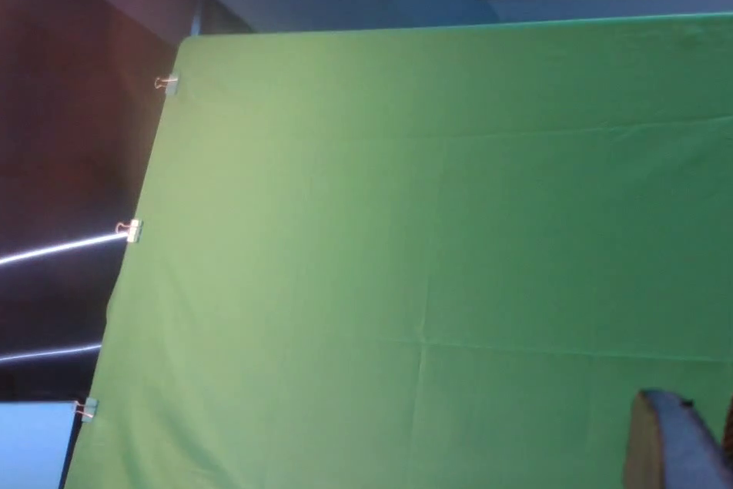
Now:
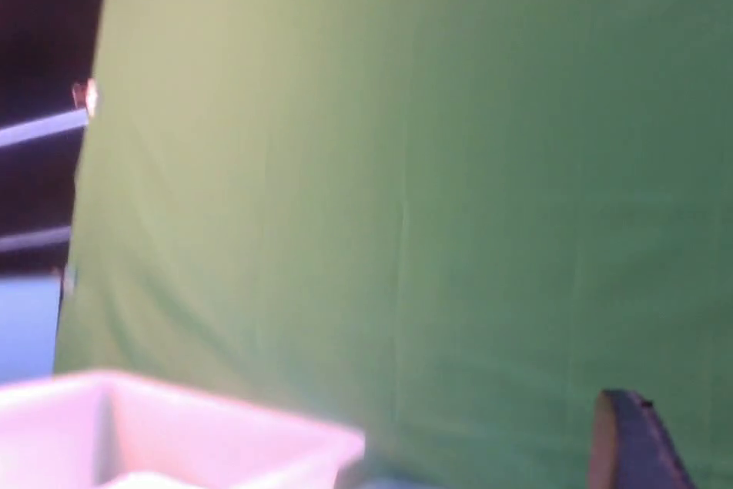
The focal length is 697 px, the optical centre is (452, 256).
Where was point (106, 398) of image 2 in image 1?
out of view
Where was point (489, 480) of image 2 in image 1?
out of view
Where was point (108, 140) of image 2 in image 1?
[143, 271]
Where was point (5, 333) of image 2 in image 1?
[15, 459]
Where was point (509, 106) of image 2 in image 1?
[527, 263]
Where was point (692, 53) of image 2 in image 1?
[699, 224]
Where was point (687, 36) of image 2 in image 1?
[694, 209]
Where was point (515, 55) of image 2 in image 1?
[533, 216]
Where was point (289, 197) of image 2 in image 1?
[311, 338]
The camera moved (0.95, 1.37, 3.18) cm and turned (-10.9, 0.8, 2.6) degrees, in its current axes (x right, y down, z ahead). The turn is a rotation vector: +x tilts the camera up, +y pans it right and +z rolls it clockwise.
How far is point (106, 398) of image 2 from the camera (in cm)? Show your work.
In image 1: out of view, so can't triangulate
Depth by eye ≈ 86.3 cm
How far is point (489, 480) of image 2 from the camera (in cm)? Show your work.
In image 1: out of view, so can't triangulate
Depth by eye ≈ 70.8 cm
